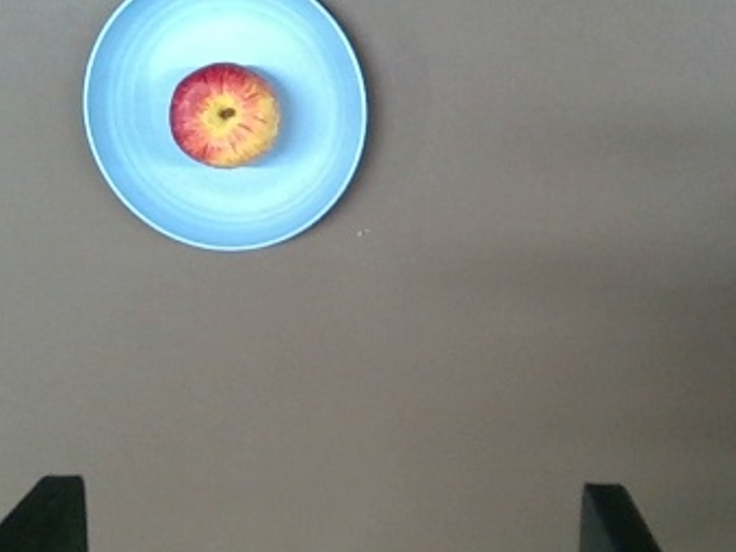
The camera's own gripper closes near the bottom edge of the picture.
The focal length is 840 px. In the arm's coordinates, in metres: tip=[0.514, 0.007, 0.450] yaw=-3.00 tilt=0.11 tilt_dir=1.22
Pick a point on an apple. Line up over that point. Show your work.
Apple: pixel (224, 107)
Where the gripper would land: (407, 184)
Error right in the picture ~ -0.114 m
Error up in the picture ~ 0.062 m
Picture right, in the arm's axes = (cos(yaw), sin(yaw)) = (cos(-3.00), sin(-3.00)) = (-0.990, -0.141)
Picture up, in the arm's axes = (-sin(yaw), cos(yaw)) = (0.141, -0.990)
Move = error right * picture right + error up * picture up = -0.114 * (-0.990, -0.141) + 0.062 * (0.141, -0.990) = (0.122, -0.045) m
New position = tip + move = (0.514, 0.007) + (0.122, -0.045) = (0.636, -0.038) m
Length of the move = sqrt(0.122**2 + (-0.045)**2) = 0.130 m
Lined up before the move (within 0.02 m)? 0.130 >= 0.02, so no
